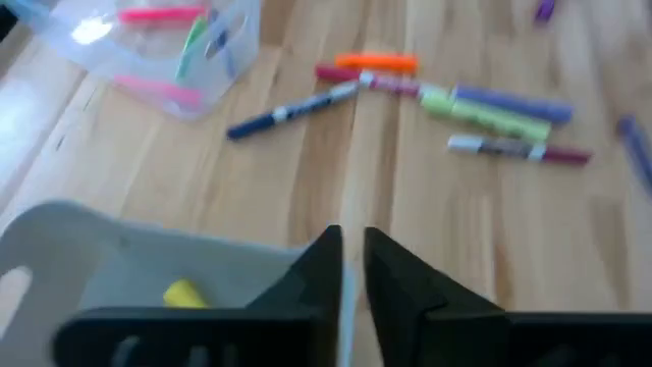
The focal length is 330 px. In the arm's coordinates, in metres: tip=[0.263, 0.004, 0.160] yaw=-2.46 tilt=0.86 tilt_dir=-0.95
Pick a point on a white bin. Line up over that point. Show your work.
White bin: pixel (93, 256)
Going straight down, the gripper lands at: (328, 315)
Gap right in the picture ≈ -0.179 m
Gap up in the picture ≈ 0.040 m
Picture right, in the arm's axes = (cos(yaw), sin(yaw)) = (cos(-2.46), sin(-2.46)) = (-0.777, -0.630)
Picture up, in the arm's axes = (-sin(yaw), cos(yaw)) = (0.630, -0.777)
Move = gap right × picture right + gap up × picture up = -0.179 × (-0.777, -0.630) + 0.040 × (0.630, -0.777) = (0.164, 0.082) m
Target = tip + move = (0.263, 0.004) + (0.164, 0.082) = (0.427, 0.086) m
Length of the move = √(0.164² + 0.082²) = 0.183 m
Already lined up (within 0.02 m)? 0.183 ≥ 0.02, so no
